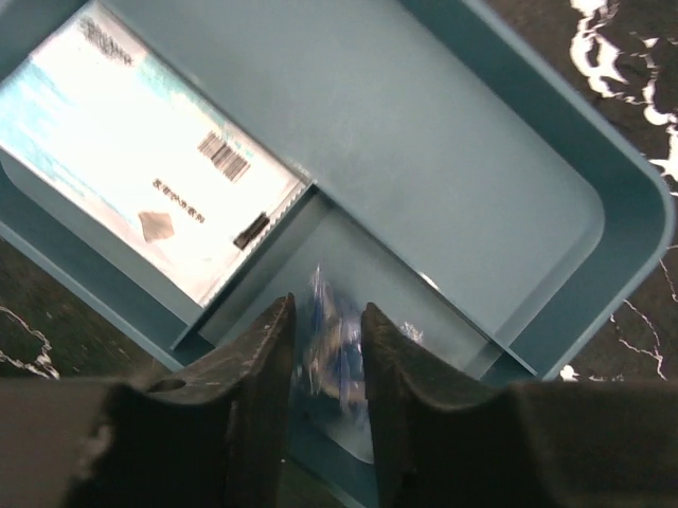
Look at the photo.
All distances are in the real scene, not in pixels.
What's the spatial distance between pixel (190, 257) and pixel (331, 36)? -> About 9.8 centimetres
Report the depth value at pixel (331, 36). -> About 15.5 centimetres
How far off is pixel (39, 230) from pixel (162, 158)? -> About 4.9 centimetres
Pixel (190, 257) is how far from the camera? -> About 15.1 centimetres
